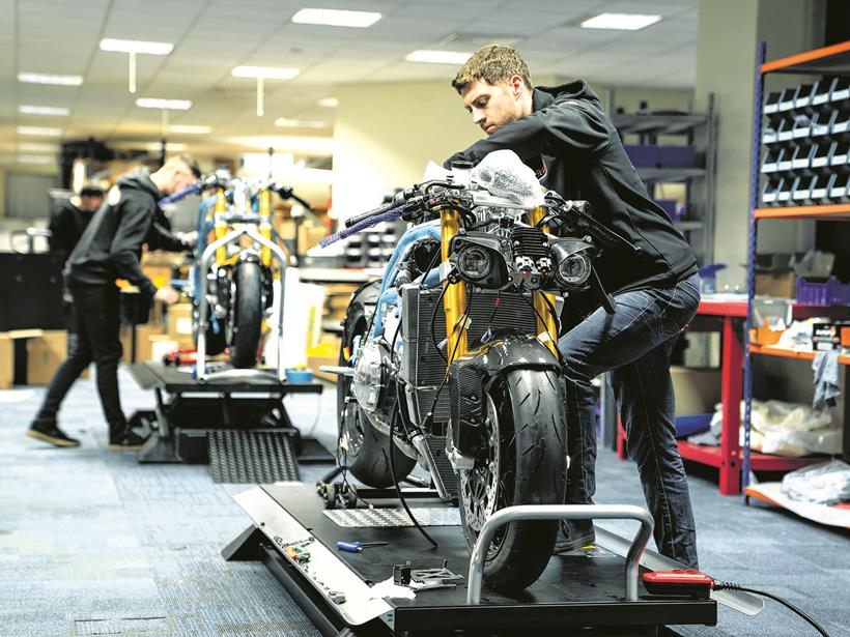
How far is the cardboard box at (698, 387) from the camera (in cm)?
619.9
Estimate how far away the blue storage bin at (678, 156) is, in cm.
782.4
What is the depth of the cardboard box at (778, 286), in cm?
635.2
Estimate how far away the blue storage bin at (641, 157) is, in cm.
750.4
